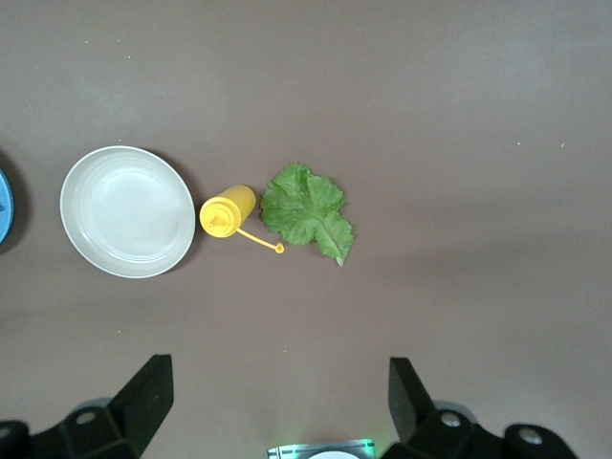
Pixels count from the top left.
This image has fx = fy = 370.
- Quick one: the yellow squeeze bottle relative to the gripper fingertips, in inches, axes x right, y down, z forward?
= -3.2, -3.2, 9.7
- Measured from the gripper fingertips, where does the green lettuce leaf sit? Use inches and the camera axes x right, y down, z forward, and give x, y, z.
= 0.0, -4.0, 15.0
